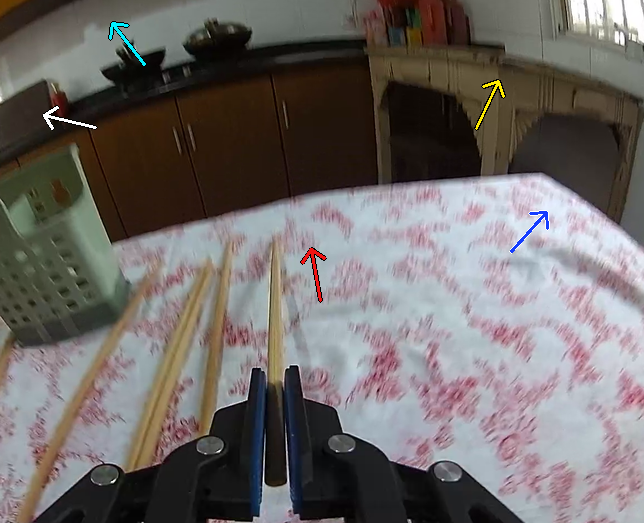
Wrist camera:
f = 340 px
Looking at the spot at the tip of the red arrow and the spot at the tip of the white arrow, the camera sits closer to the spot at the tip of the red arrow.
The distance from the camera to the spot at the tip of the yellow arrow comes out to 589 mm.
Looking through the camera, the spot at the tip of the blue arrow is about 366 mm away.
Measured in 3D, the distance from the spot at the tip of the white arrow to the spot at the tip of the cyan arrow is 630 mm.
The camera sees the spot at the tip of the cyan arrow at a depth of 1224 mm.
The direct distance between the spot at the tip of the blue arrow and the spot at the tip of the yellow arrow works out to 402 mm.
